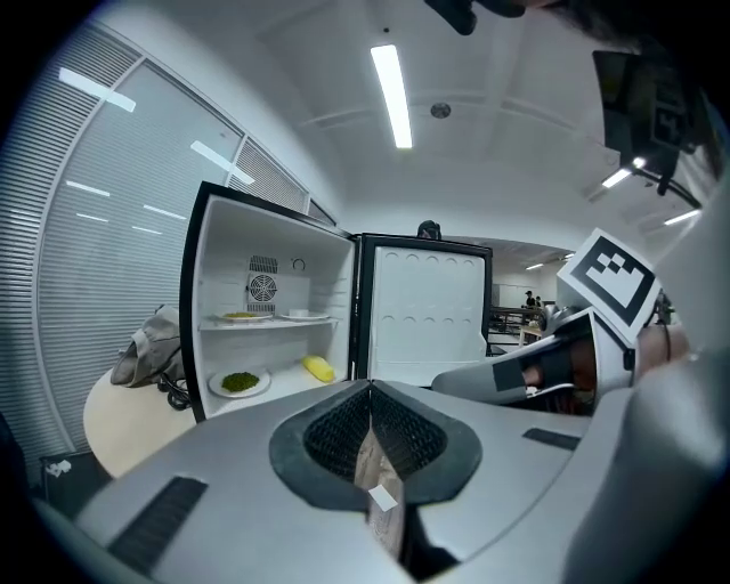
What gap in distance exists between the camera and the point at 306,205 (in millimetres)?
2045

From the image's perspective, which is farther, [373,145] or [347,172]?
[347,172]

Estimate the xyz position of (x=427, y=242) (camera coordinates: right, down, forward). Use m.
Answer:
(0.173, -0.144, 0.467)

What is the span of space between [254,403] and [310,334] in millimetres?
312

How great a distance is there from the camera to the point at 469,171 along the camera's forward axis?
2.314m

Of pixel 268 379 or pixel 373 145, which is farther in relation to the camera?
pixel 373 145

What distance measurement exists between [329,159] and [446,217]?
2.115 m

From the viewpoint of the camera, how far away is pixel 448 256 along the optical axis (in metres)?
0.472

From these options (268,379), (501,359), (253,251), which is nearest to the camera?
(501,359)

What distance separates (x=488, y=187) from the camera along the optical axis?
7.351ft

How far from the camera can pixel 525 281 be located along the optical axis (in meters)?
3.160

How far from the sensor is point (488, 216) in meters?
2.276

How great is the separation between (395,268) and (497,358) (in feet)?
1.295

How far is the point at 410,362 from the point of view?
1.504 feet

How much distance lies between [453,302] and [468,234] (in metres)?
2.517

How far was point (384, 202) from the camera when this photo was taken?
108.41 inches

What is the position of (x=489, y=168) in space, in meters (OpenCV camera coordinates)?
(2.116, -2.141, 2.198)

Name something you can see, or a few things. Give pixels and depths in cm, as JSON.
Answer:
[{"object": "green plate", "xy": [237, 382], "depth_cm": 33.4}]
